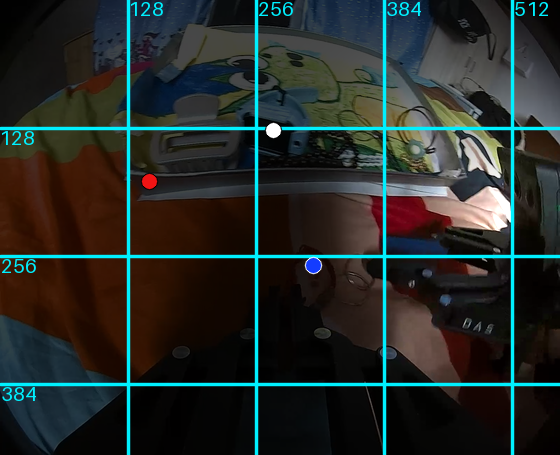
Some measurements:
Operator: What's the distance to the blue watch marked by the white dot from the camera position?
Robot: 0.135 metres.
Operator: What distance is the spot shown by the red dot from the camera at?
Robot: 0.121 metres.
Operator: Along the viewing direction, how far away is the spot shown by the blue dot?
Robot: 0.149 metres.
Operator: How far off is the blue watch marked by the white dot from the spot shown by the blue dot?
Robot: 0.098 metres.
